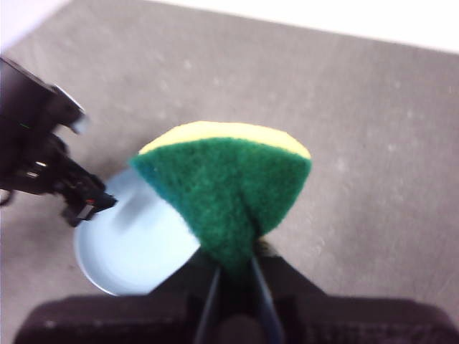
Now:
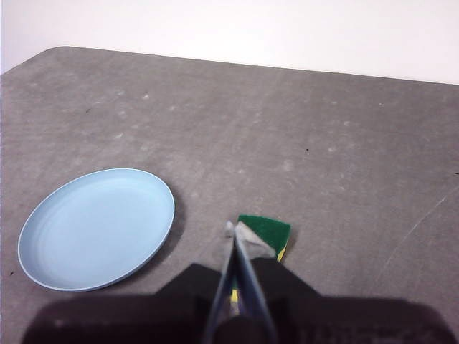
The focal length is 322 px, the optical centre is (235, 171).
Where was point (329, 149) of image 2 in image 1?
[389, 147]
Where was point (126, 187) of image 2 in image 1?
hidden
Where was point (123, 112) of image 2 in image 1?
[164, 81]
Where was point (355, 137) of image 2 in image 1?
[418, 133]
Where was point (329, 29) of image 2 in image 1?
out of view
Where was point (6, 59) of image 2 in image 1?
[34, 1]
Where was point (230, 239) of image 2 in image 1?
on the gripper
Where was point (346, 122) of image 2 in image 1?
[409, 113]
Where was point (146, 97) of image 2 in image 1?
[188, 65]
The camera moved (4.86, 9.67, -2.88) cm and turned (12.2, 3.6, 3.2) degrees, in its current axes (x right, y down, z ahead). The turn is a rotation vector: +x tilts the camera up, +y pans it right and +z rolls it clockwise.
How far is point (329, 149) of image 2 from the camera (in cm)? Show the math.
In image 1: (389, 147)
Lens distortion: small
Corrected for the turn = (389, 147) rotated by (-12.2, -3.6, -3.2) degrees = (366, 208)
Parallax in y = 208 - 149 = 59 px
Pixels from centre = 208 - 171 = 37 px
Depth = (focal length * move down - pixels from centre * move ahead) / parallax = (322 * 9.67 - 37 * (-2.88)) / 59 = (3113.74 - (-106.56)) / 59 = 3220.3 / 59 = 54.6 cm
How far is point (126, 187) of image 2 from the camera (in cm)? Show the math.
In image 1: hidden, so can't triangulate
Depth ≈ 49.6 cm
